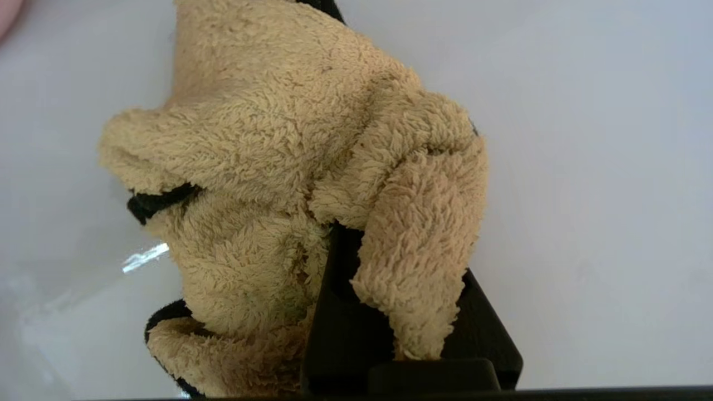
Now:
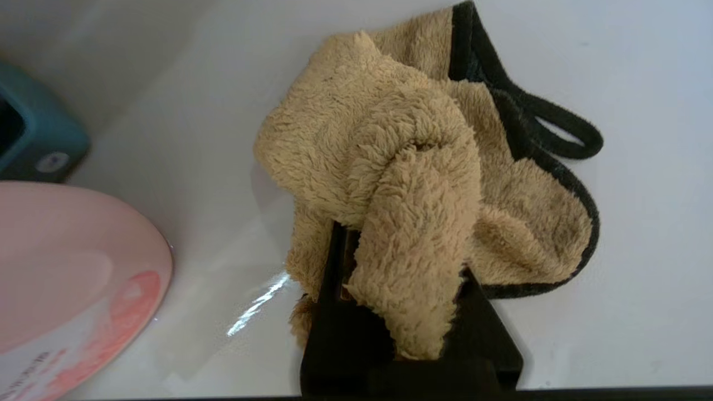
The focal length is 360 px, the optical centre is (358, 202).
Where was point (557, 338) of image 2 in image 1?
[498, 218]
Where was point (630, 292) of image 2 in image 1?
[584, 186]
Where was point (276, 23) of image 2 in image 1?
out of view
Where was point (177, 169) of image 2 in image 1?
out of view
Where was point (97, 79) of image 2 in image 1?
out of view
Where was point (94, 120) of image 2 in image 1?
out of view
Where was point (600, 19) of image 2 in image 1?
out of view
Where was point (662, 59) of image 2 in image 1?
out of view
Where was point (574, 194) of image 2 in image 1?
moved
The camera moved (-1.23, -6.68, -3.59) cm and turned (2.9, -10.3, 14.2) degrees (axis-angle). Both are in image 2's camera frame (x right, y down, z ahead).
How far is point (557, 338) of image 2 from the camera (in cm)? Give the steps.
In image 1: (498, 218)
Lens distortion: small
Without the rotation = (498, 218) rotated by (-2.9, 10.3, -14.2) degrees = (581, 192)
Shift in y = 192 - 338 = -146 px
Pixels from centre = 192 - 202 = -10 px
Depth = (focal length × move down - pixels from centre × move ahead) / shift = (360 × (-6.68) - (-10) × (-3.59)) / (-146) = (-2404.8 - 35.9) / (-146) = -2440.7 / (-146) = 16.7 cm
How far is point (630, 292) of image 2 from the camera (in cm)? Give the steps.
In image 1: (584, 186)
Lens distortion: small
Without the rotation = (584, 186) rotated by (-2.9, 10.3, -14.2) degrees = (674, 132)
Shift in y = 132 - 292 = -160 px
Pixels from centre = 132 - 202 = -70 px
Depth = (focal length × move down - pixels from centre × move ahead) / shift = (360 × (-6.68) - (-70) × (-3.59)) / (-160) = (-2404.8 - 251.3) / (-160) = -2656.1 / (-160) = 16.6 cm
